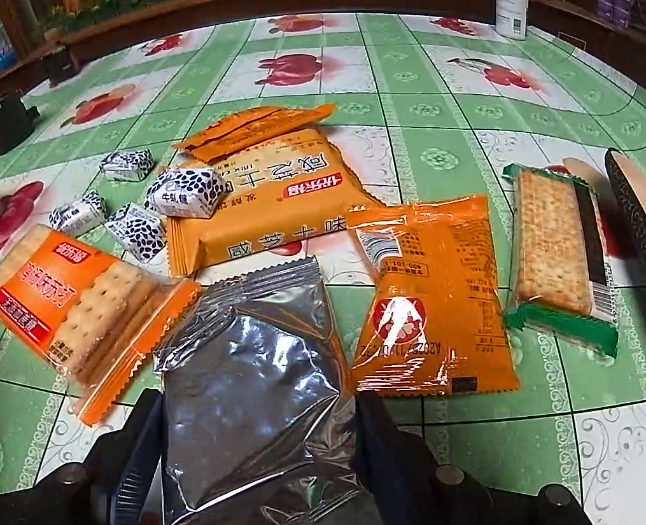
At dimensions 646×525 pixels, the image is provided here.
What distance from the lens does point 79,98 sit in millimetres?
380

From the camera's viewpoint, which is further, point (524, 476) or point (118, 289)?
point (118, 289)

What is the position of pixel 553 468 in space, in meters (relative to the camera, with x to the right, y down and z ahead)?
(0.084, 0.067, 0.105)

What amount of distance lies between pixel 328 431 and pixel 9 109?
1.452ft

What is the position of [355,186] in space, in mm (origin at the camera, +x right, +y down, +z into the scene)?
(15, -34, 176)

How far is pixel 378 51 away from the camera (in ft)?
1.189

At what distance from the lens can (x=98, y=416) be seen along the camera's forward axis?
12.0 cm

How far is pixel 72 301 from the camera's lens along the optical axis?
0.138m

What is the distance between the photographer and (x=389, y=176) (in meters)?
0.212

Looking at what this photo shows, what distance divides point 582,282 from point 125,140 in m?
0.312

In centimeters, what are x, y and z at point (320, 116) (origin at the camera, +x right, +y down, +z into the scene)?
(0.1, -8.7, 22.2)

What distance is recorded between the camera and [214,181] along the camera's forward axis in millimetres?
165

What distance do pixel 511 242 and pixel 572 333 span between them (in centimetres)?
5.6

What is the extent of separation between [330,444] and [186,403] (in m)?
0.042

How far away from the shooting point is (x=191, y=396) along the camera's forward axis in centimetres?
10.1

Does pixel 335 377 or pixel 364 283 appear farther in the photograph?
pixel 364 283

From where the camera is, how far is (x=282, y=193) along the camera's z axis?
17.3 cm

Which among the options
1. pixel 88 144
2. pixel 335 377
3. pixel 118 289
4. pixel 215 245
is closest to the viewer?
pixel 335 377

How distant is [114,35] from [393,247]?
132.7cm

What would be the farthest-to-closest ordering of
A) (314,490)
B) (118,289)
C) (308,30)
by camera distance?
1. (308,30)
2. (118,289)
3. (314,490)

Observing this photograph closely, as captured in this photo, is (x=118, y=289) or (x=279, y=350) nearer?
(x=279, y=350)

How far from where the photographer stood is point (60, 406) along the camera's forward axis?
0.412ft

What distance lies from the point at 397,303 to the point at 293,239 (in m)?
0.062
